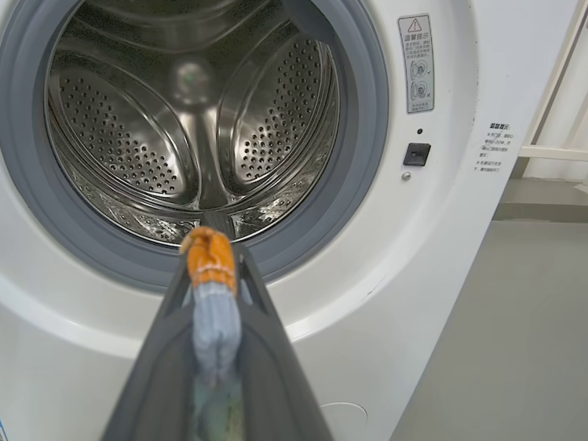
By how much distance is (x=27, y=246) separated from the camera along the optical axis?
1.004 feet

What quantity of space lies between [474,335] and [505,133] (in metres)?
0.60

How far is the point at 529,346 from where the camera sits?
0.85 m

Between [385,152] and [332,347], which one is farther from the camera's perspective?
[332,347]

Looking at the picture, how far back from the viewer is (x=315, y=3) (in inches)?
10.80

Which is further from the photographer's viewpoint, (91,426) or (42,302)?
(91,426)

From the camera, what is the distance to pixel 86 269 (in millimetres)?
337

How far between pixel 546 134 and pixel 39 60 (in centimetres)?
159.5

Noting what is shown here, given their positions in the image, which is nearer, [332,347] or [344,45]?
[344,45]

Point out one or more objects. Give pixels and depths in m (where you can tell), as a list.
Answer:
- perforated steel drum [198,111]
- grey rubber gasket [353,173]: 0.362 m

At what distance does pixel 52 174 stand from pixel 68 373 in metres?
0.21

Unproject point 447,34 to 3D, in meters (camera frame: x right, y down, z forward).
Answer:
(0.119, -0.145, 0.314)

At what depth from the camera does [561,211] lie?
1.40m

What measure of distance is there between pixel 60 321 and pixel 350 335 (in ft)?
0.98

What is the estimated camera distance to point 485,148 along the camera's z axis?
0.36 meters

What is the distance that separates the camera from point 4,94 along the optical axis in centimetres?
24.0

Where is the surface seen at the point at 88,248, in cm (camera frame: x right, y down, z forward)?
(-18.3, 2.7, 32.5)

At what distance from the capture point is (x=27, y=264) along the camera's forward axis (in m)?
0.31
